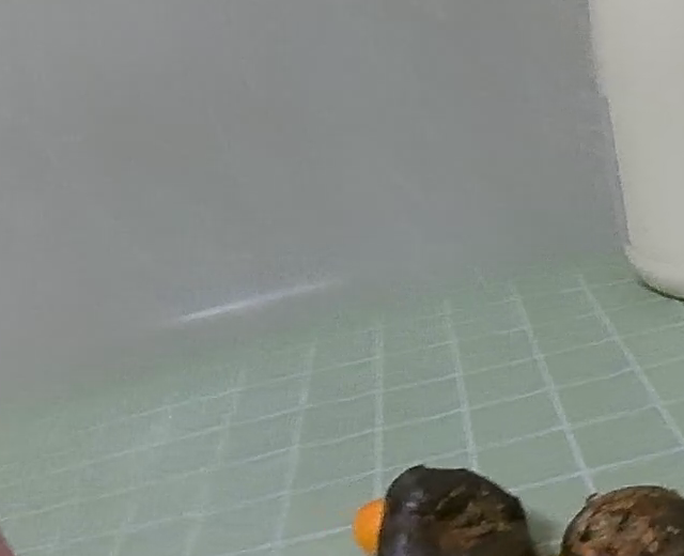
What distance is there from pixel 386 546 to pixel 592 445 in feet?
0.322

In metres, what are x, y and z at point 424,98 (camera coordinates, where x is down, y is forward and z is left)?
(-0.104, 0.453, -0.044)

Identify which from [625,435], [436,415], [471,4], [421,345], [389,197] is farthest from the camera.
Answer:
[389,197]

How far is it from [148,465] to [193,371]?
0.106 meters

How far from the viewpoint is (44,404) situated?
0.501 m

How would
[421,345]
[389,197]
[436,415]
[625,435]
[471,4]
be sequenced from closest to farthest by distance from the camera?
1. [625,435]
2. [436,415]
3. [421,345]
4. [471,4]
5. [389,197]

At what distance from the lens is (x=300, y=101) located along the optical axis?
0.461m

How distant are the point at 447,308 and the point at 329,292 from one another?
8.3 cm

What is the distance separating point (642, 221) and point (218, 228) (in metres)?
0.251

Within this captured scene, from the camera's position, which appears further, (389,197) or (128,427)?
(389,197)

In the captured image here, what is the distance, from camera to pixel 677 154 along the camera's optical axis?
0.331m

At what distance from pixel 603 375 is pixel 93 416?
28.6cm

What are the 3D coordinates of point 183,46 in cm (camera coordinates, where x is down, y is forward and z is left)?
(-13.9, 46.0, 9.8)

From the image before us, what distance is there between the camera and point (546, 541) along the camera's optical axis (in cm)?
22.8

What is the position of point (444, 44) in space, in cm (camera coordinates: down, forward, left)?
(-13.4, 44.3, -5.3)

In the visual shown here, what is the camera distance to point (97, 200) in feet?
1.610

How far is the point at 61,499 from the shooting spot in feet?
1.172

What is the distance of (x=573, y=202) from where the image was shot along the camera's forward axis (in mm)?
457

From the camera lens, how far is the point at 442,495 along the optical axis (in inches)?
8.49

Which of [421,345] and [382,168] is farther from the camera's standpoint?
[382,168]

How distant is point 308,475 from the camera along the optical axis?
12.19 inches

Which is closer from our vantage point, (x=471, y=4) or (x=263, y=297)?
(x=471, y=4)

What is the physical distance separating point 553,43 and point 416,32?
0.253 feet
